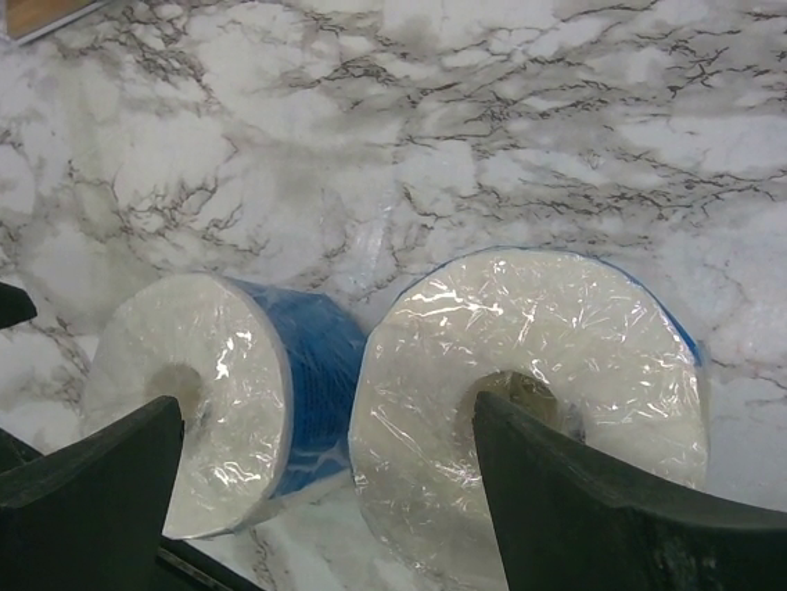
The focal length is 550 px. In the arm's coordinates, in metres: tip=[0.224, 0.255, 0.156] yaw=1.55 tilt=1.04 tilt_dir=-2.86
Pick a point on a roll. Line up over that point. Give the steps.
Roll: at (258, 361)
Where the gripper would land: (381, 403)
Offset right in the picture ≈ -0.050 m
Offset up in the picture ≈ 0.015 m
Picture right, in the arm's axes = (cos(yaw), sin(yaw)) = (cos(1.55), sin(1.55)) = (0.021, 1.000)
Picture up, in the arm's axes = (-sin(yaw), cos(yaw)) = (-1.000, 0.021)
Move = offset right · picture right + offset up · picture up = -0.050 · (0.021, 1.000) + 0.015 · (-1.000, 0.021) = (-0.016, -0.050) m
Goal = tip + move = (0.224, 0.255) + (-0.016, -0.050) = (0.208, 0.205) m
Length of the move = √((-0.016)² + (-0.050)²) = 0.052 m
Lined up before moving (within 0.02 m)? 0.052 ≥ 0.02, so no
